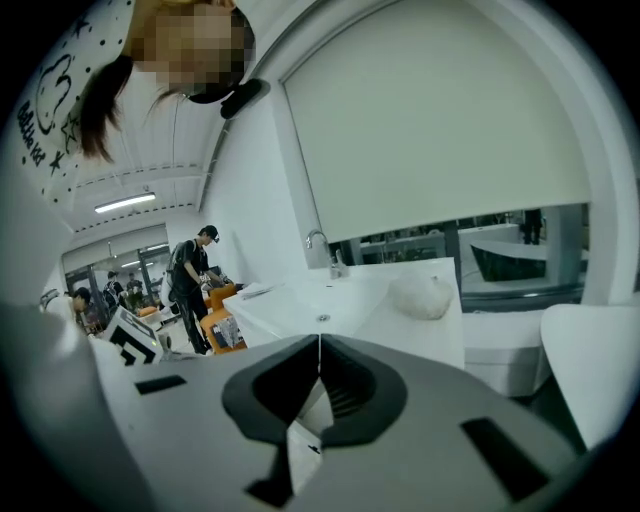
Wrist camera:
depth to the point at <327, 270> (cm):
83.6
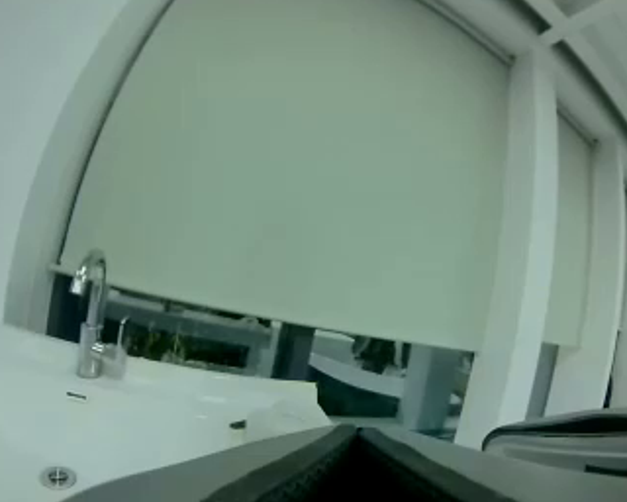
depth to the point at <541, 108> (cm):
113.0
